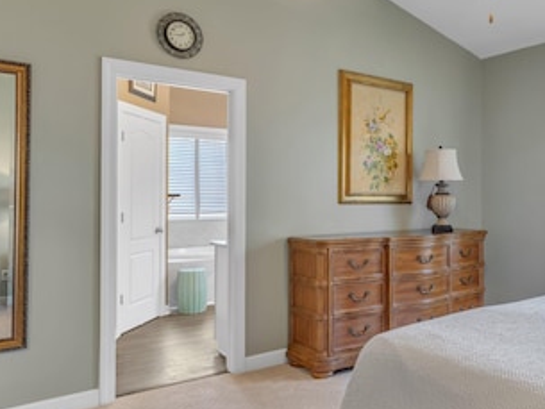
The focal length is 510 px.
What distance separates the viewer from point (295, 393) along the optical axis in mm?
3350

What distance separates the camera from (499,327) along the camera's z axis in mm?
1802

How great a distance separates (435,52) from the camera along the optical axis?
457 centimetres

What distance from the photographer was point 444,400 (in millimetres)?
1485

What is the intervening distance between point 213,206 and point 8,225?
12.9 ft

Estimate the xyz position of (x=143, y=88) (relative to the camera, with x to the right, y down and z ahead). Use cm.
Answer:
(-135, -128, 597)

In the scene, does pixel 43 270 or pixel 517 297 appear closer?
pixel 43 270

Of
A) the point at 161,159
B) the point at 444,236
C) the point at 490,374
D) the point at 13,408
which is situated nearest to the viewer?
the point at 490,374

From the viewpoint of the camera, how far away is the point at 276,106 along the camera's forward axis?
12.7 ft

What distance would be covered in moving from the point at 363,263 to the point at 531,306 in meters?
1.64

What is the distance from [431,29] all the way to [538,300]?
10.3 feet

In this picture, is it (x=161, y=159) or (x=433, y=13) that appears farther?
(x=161, y=159)

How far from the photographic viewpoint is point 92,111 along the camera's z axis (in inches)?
132

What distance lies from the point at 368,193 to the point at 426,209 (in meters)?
0.70

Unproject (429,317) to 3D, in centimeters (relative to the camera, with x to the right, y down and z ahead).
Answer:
(126, 90, 389)

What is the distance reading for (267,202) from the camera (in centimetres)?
387

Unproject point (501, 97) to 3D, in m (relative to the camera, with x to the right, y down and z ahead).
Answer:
(2.23, -1.05, 4.61)

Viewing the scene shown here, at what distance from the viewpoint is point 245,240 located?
379cm

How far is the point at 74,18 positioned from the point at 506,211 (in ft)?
12.5

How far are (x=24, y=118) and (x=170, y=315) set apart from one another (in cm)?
325

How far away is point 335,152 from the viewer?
412 centimetres

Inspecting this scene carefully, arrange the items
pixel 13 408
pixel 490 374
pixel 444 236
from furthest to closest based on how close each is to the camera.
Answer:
pixel 444 236
pixel 13 408
pixel 490 374

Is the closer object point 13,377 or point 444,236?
point 13,377
